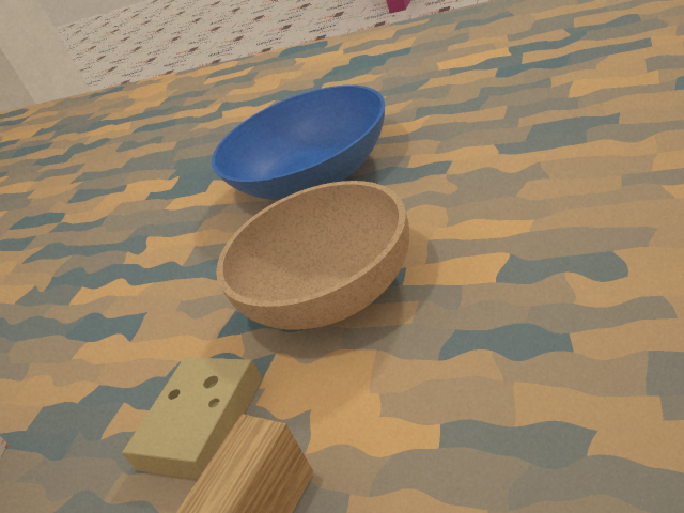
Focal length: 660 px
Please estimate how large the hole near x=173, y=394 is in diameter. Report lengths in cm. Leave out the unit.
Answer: 0.7
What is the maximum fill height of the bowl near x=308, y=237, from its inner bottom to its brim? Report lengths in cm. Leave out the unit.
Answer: 4.2
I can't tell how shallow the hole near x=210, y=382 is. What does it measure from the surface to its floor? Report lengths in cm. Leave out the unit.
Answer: 0.5
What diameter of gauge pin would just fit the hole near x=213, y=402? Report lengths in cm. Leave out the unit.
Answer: 0.7
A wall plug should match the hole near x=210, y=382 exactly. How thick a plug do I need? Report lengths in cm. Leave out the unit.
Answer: 0.9
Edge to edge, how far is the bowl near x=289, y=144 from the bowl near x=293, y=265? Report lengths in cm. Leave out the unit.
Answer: 3.0
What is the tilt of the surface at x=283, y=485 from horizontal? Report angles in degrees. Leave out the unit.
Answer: 90
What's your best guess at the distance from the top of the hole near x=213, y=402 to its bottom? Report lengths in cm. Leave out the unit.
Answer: 0.3
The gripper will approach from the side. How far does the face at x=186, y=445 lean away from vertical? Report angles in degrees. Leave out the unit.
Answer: 90
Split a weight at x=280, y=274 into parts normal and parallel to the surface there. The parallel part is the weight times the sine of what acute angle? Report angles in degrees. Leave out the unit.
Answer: 34
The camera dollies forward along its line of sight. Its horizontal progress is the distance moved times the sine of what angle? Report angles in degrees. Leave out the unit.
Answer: 56
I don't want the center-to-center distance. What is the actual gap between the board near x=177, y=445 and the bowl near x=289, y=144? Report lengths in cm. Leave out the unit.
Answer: 15.2
